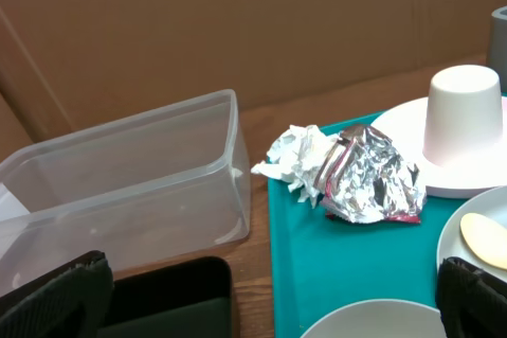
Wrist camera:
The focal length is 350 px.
Which way should I jog the tool to line it up with the yellow spoon, left or right? Reply in plain English. Answer: It's right for the yellow spoon.
Which way should I jog the tool to line it up with the white cup near (463, 124), left or right? Reply in plain English. Answer: It's right for the white cup near (463, 124).
tcp to the white cup near (463, 124) along the approach axis, how far
Reply in plain English. Answer: Looks like 22.3 centimeters.
How far in front of the end effector tip, along its axis, is the yellow spoon? Reply in plain English. Answer: 12.5 centimeters or so.
